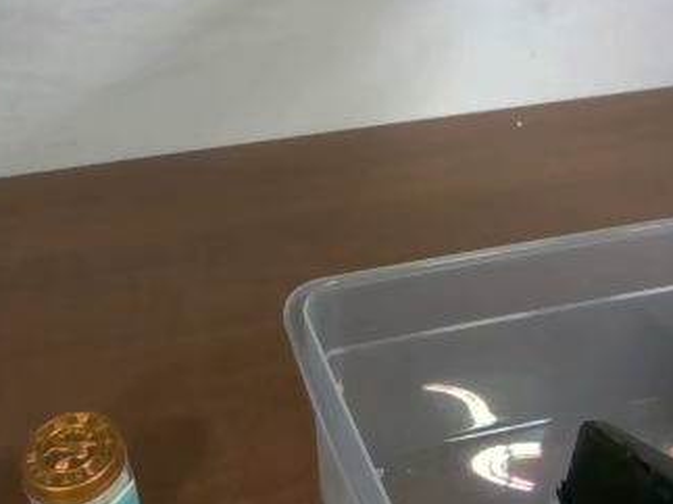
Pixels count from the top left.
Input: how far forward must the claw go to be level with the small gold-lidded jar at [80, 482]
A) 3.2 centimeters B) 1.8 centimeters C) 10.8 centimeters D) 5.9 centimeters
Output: C) 10.8 centimeters
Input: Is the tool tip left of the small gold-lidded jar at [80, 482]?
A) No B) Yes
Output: A) No
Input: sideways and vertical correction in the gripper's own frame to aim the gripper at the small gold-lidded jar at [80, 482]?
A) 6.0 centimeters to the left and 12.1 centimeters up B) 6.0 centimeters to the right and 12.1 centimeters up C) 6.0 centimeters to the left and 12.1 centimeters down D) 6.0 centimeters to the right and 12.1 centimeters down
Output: C) 6.0 centimeters to the left and 12.1 centimeters down
